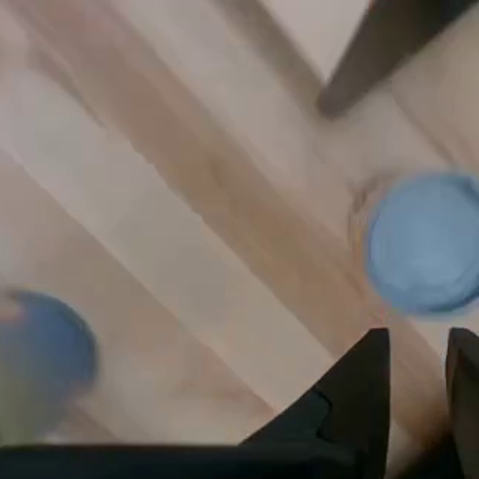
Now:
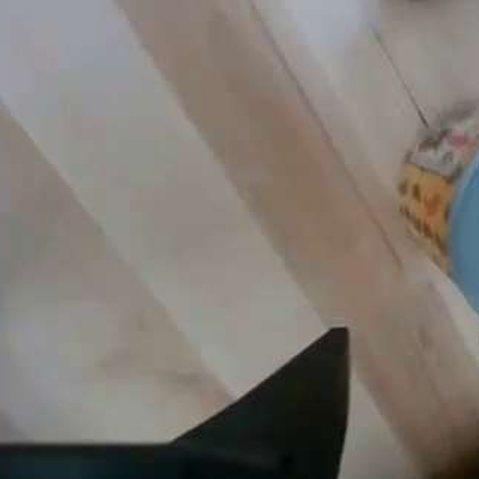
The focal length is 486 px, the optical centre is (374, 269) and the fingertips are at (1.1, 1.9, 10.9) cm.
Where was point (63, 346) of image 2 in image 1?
[150, 384]
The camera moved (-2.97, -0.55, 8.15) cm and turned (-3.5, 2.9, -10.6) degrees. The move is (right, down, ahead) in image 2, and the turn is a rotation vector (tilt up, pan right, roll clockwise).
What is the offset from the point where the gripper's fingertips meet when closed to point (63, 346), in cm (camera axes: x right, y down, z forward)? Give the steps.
Same point in image 1: (150, 384)
Lens distortion: small
Corrected for the turn = (150, 384) rotated by (3.5, -2.9, 10.6) degrees = (107, 310)
Parallax in x = 107 − 63 = 44 px
Pixels from centre = 107 − 374 = -267 px
Depth = (focal length × move right − pixels from centre × move ahead) ÷ parallax = (486 × (-2.97) − (-267) × 8.15) ÷ 44 = (-1443.42 − (-2176.05)) ÷ 44 = 732.63 ÷ 44 = 16.7 cm
Right of the camera ≈ -10.8 cm
Down from the camera ≈ 2.7 cm
From the fingertips = (right, down, depth) − fingertips = (-10.8, 2.7, 16.7) − (1.1, 1.9, 10.9) = (-11.9, 0.8, 5.8) cm
Between the fingers? no
